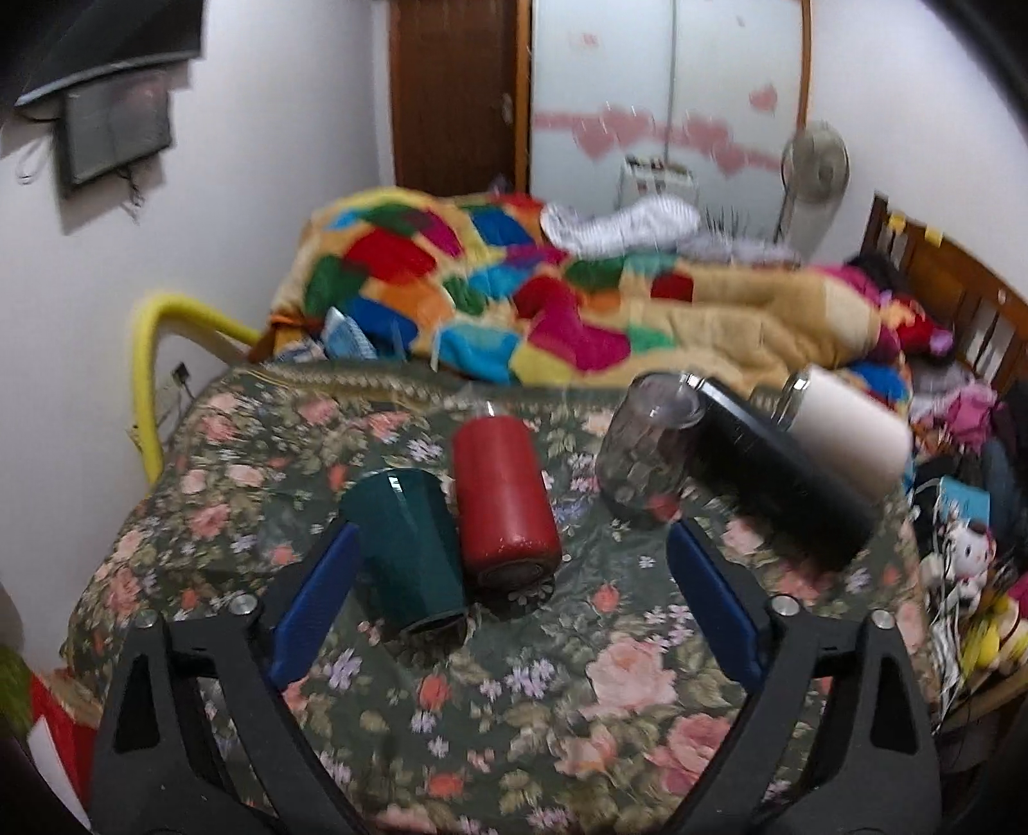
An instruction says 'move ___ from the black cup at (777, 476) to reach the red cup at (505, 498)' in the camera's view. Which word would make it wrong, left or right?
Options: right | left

right

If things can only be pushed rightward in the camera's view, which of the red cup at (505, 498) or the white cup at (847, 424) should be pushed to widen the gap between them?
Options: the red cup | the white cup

the white cup

